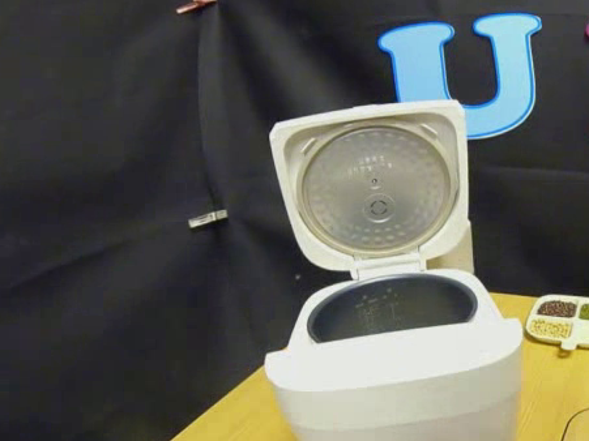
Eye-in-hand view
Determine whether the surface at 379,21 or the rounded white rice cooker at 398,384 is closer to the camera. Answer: the rounded white rice cooker at 398,384
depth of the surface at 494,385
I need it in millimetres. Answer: 266 mm
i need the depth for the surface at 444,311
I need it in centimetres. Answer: 49.5 cm
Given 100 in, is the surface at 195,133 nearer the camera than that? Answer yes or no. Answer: yes
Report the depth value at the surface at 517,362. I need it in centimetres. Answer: 27.3 cm
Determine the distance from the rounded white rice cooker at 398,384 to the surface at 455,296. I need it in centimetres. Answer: 23.5 cm
